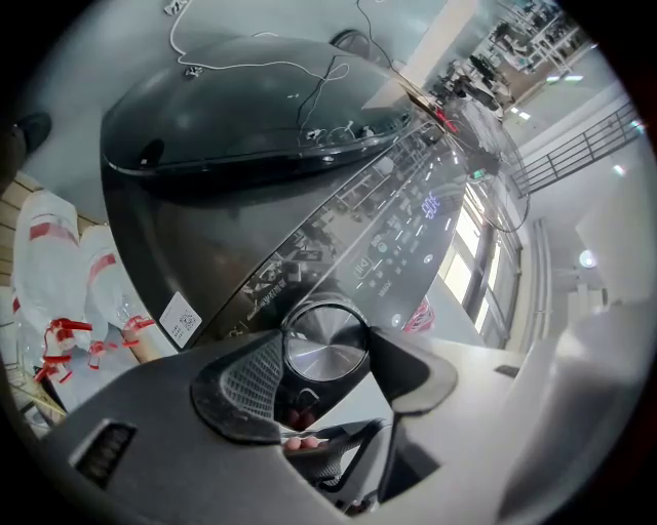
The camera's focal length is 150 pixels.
The distance from the surface at [460, 207] to the surface at [258, 180] is 26.4 centimeters.
The distance separating the surface at [422, 152] and the surface at [470, 294] is roughly 248.4 centimeters.
The segment joining the surface at [331, 197] and the surface at [442, 289] has a length of 146.0 centimeters.
